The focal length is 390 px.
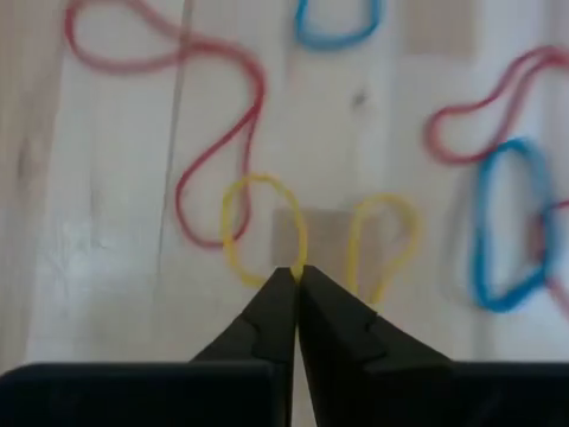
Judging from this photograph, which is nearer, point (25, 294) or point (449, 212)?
point (25, 294)

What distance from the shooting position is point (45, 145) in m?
0.141

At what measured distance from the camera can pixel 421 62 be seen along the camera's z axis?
17.6 cm

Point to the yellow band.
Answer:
[263,225]

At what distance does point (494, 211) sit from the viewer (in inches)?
6.91

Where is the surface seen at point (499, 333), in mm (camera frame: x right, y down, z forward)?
(93, 52, 170)

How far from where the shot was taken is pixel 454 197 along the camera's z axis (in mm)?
172

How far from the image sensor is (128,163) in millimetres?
146

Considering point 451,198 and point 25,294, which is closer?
point 25,294

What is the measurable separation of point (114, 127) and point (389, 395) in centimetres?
13.8

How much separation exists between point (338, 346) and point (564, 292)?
0.531ft

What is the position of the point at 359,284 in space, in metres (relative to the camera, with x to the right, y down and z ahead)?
(0.031, 0.029, 0.160)

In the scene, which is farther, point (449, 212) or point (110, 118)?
point (449, 212)

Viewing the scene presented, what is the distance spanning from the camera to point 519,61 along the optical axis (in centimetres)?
18.6

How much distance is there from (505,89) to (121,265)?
0.186 metres

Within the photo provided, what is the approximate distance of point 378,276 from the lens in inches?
6.37

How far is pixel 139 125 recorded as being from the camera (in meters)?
0.149

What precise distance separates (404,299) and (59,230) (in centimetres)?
14.0
